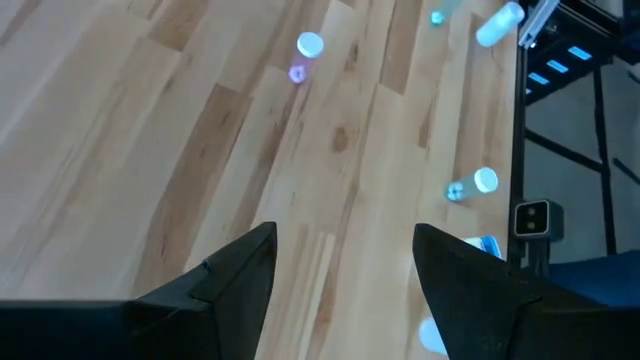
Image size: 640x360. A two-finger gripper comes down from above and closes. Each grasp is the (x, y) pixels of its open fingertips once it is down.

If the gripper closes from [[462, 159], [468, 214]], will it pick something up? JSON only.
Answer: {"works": true}

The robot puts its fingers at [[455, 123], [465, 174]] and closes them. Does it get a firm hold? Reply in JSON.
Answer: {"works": false, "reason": "finger_hits_object"}

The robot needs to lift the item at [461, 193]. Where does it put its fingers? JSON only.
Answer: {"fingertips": [[460, 167], [476, 205]]}

